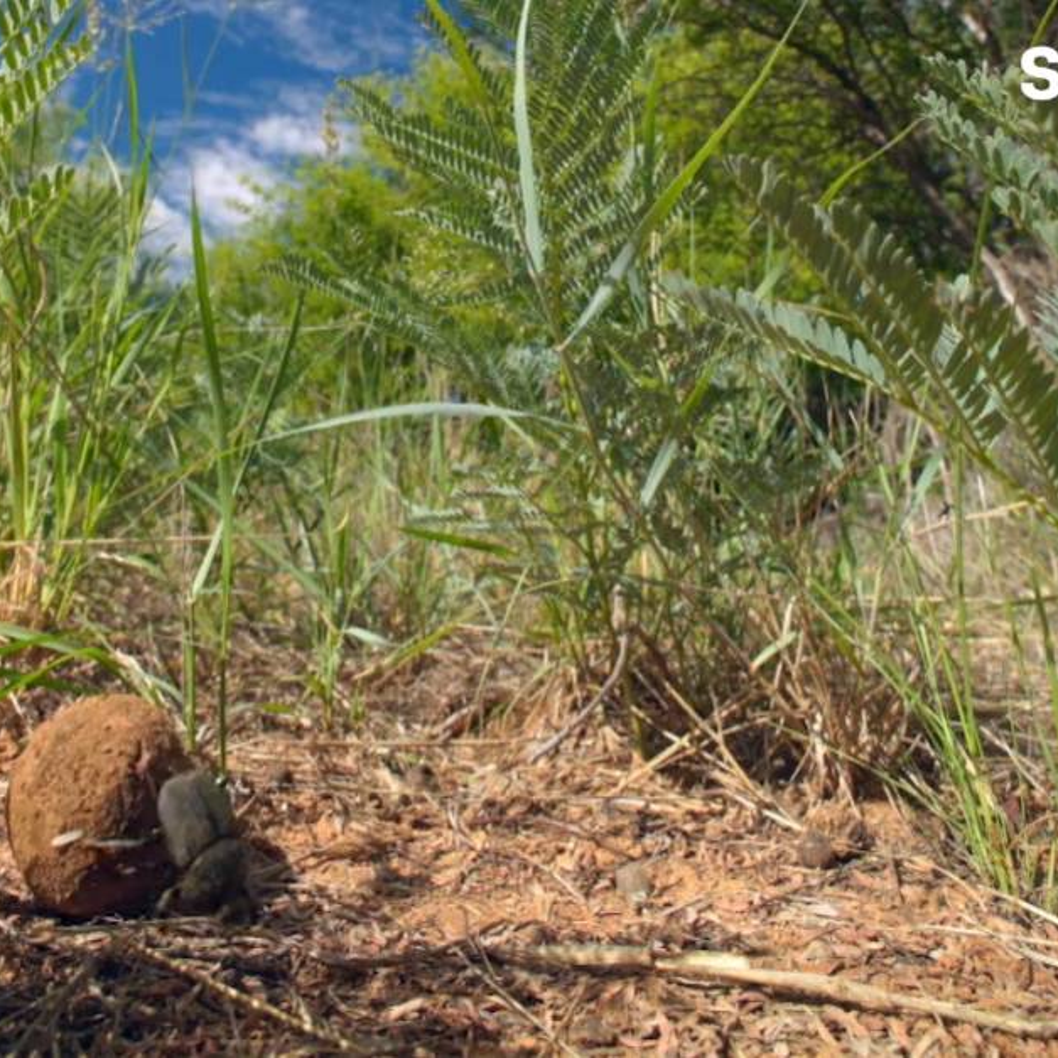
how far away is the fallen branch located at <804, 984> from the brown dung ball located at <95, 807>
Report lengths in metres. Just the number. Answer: 0.147
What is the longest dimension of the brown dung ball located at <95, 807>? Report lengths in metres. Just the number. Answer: 0.047
